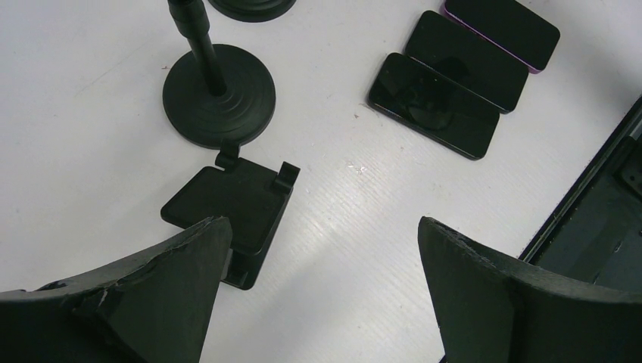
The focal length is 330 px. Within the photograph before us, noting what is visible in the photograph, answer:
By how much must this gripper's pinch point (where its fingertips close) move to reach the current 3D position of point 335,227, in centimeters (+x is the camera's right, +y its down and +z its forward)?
(1.1, 2.5, 18.6)

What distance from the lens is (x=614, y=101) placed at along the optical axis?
0.401 meters

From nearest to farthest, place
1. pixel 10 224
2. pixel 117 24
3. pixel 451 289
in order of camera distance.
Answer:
pixel 451 289 < pixel 10 224 < pixel 117 24

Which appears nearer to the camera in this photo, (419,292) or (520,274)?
(520,274)

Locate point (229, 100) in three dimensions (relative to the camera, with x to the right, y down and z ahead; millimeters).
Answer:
(-96, -84, 329)

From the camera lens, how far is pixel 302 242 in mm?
329

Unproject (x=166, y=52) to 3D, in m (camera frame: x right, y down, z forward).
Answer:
(-0.171, -0.142, 0.350)

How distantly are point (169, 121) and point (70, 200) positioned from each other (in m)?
0.119

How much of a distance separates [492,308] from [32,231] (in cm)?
38.7

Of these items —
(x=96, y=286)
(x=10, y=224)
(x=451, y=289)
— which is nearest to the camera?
(x=96, y=286)

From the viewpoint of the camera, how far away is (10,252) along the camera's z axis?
0.980ft

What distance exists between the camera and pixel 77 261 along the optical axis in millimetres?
303

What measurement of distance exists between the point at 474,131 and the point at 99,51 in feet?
1.354

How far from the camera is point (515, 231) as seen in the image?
14.04 inches

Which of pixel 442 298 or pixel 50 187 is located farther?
pixel 50 187

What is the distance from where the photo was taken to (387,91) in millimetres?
360

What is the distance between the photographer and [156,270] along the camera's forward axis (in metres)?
0.087

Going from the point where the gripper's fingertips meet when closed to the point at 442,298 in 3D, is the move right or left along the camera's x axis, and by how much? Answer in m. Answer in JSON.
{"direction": "right", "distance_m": 0.044}

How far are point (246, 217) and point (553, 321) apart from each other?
193 millimetres

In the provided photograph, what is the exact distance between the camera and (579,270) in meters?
0.356

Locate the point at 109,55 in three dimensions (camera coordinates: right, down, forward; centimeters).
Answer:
(-22.8, -13.6, 34.2)

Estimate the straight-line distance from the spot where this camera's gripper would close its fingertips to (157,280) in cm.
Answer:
7.6

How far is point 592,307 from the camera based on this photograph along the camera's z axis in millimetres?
52

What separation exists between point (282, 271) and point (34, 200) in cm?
24.5

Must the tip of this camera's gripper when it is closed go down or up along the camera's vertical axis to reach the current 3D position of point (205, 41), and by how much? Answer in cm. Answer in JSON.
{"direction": "up", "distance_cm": 12.6}

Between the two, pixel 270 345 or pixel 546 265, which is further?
pixel 546 265

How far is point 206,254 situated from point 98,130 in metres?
0.287
